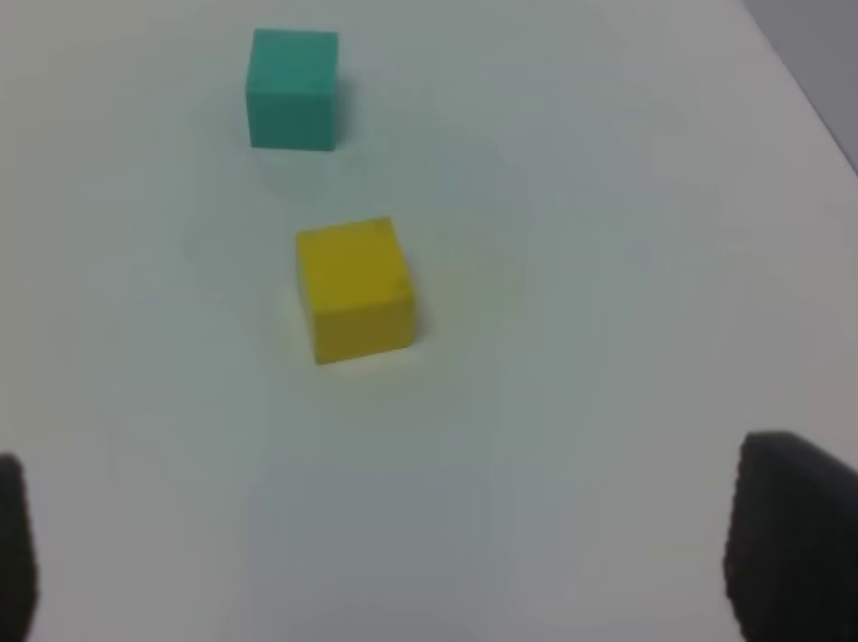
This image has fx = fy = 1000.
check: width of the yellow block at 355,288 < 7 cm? Yes.
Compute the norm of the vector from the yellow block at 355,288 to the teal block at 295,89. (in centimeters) 12.0 cm.
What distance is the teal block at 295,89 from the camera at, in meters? 0.470 m.
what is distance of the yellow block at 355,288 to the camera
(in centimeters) 39.6 cm.
